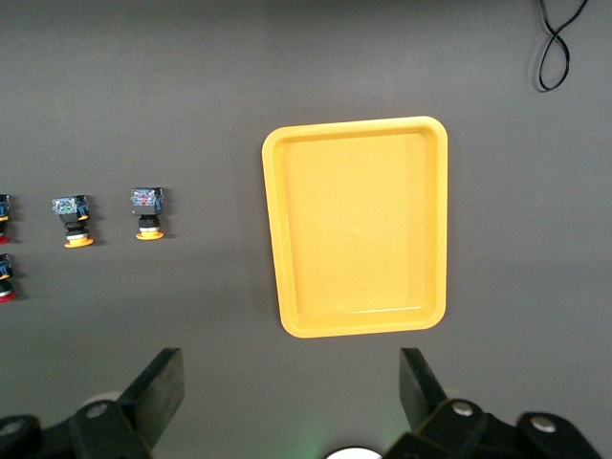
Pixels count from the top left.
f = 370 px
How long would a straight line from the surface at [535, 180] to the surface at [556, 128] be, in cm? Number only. 8.0
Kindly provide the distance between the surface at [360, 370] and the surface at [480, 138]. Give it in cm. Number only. 43.2
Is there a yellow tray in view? yes
